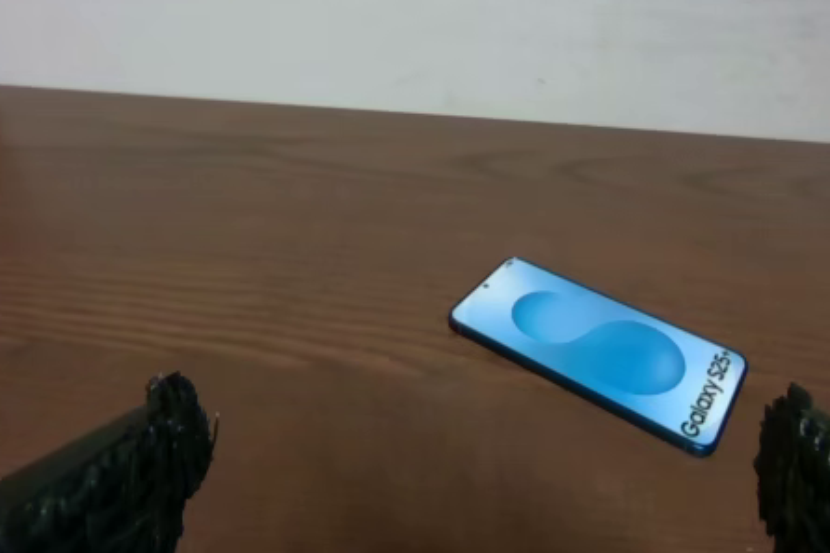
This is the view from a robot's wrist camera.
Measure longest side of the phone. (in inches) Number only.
6.2
